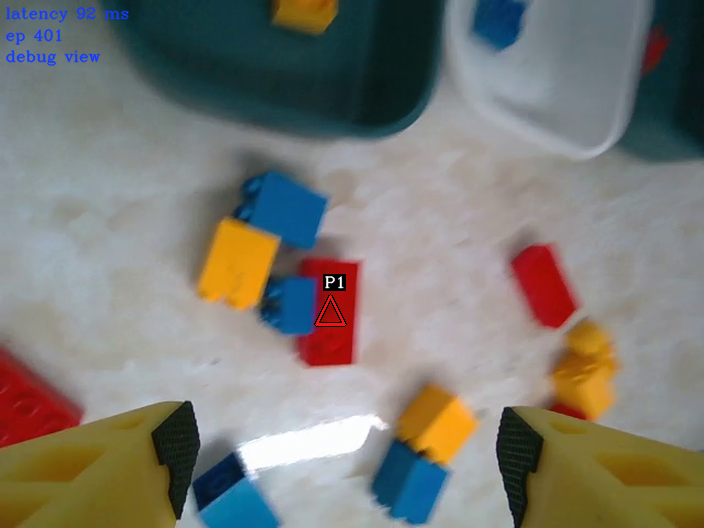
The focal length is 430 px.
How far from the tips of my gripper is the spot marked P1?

approximately 16.4 cm

